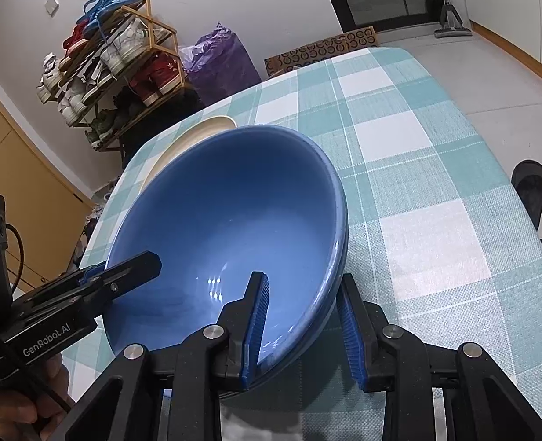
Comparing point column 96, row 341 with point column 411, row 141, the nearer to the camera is point column 411, row 141.
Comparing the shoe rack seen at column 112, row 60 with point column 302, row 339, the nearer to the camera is point column 302, row 339.
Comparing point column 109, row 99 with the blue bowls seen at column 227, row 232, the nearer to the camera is the blue bowls seen at column 227, row 232.
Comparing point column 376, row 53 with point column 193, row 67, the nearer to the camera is point column 376, row 53.
